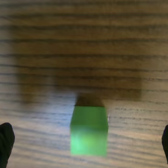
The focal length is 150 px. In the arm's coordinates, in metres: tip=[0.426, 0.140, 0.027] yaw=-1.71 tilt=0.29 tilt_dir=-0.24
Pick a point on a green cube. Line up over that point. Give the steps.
Green cube: pixel (88, 129)
Going straight down, the gripper lands at: (90, 104)
Gap right in the image ≈ -0.001 m
Gap up in the image ≈ -0.011 m
Image right, in the arm's axes = (cos(yaw), sin(yaw)) = (cos(-1.71), sin(-1.71)) = (-0.139, -0.990)
Image up, in the arm's axes = (-sin(yaw), cos(yaw)) = (0.990, -0.139)
Move = gap right * image right + gap up * image up = -0.001 * (-0.139, -0.990) + (-0.011) * (0.990, -0.139) = (-0.011, 0.003) m
Goal = tip + move = (0.426, 0.140) + (-0.011, 0.003) = (0.415, 0.143) m
Length of the move = sqrt((-0.011)^2 + 0.003^2) = 0.011 m
Lined up already (within 0.02 m)? 0.011 < 0.02, so yes
